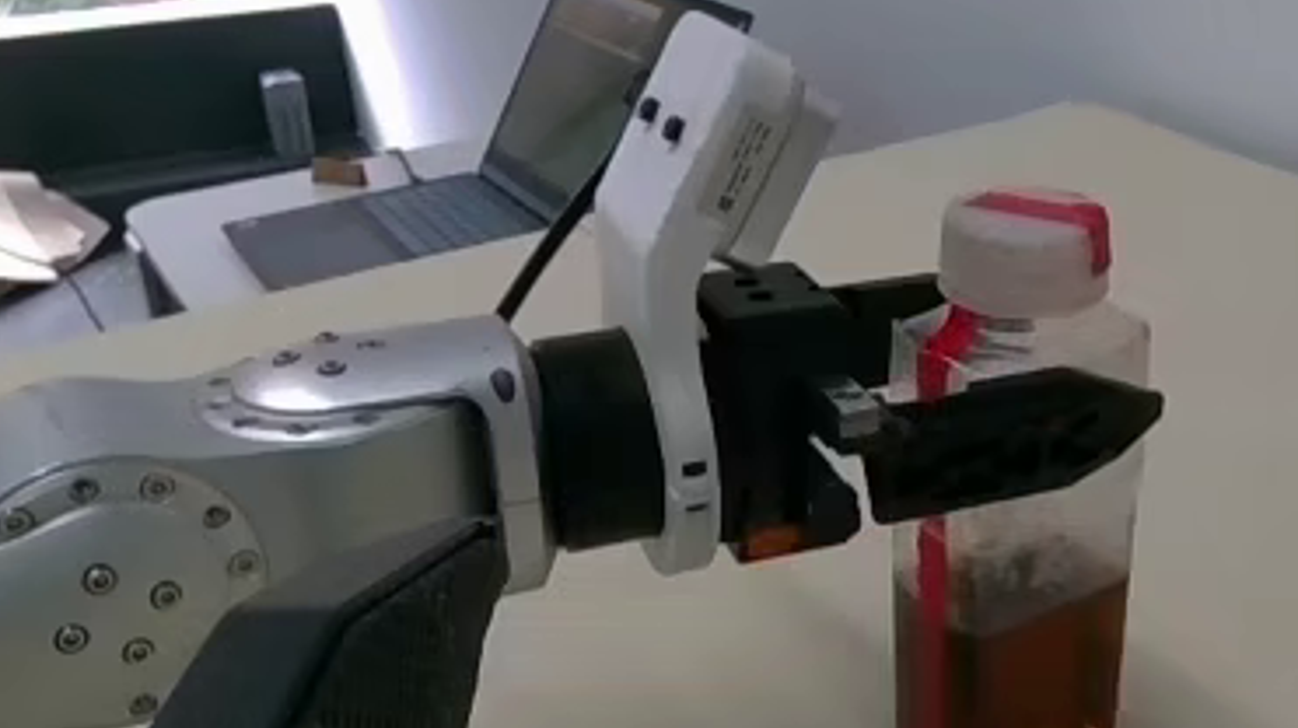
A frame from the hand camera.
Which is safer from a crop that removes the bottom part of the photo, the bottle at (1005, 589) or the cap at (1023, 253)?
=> the cap
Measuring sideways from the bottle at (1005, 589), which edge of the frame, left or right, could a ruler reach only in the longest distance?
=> left
